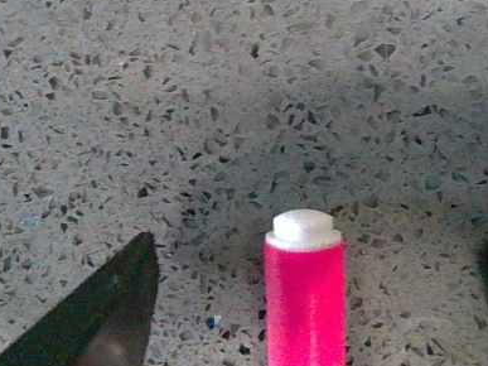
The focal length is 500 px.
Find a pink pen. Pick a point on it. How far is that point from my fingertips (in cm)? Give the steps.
Where the fingertips would meet: at (309, 251), depth ≈ 10.0 cm
Pink pen: at (304, 249), depth ≈ 9.1 cm
Forward = object depth − fingertip depth = 9.1 − 10.0 = -0.9 cm
Right of the fingertips ≈ -0.2 cm
Down from the fingertips ≈ -0.2 cm
Straight-line distance = √(forward² + right² + down²) = √((-0.9)² + (-0.2)² + (-0.2)²) = 0.9 cm
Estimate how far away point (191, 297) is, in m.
0.11
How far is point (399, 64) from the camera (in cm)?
9.9
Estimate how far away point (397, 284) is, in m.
0.10
